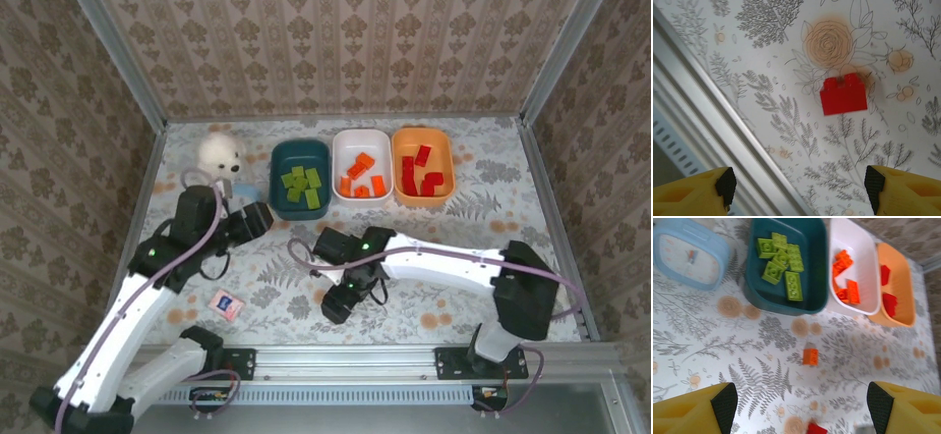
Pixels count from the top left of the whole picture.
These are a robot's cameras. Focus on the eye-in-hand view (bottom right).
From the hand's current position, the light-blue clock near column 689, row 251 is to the left.
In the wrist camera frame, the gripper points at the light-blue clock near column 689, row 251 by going up.
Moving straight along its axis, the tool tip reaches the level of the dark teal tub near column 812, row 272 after 34.1 centimetres.
